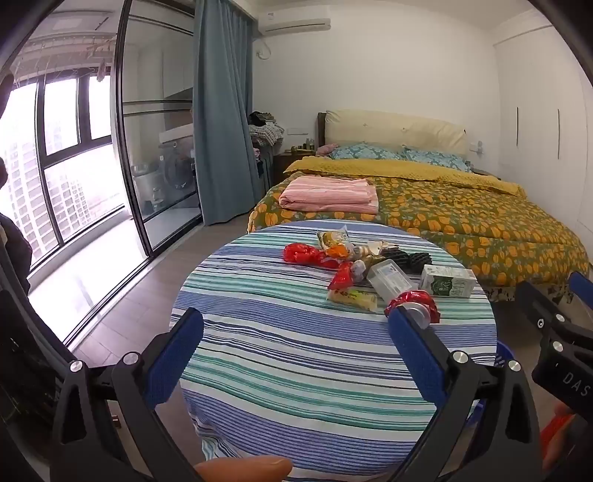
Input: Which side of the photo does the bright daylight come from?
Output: The daylight comes from the left side, through the windows.
Input: Is the round tabletop near <281, 356> farther from the camera than point <443, 207>? Answer yes or no.
Output: No
Input: Find the distance between the bed near <463, 211> and the camera. Use a full sentence.
Output: Seen from the camera, the bed near <463, 211> lies at a depth of 75.3 cm.
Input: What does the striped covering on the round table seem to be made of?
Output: It seems to be made of fabric.
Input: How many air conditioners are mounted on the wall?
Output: There is one air conditioner on the wall.
Input: Judging by depth only, is the spot near <416, 298> nearer to the viewer than the spot near <449, 283>? Answer yes or no.
Output: Yes
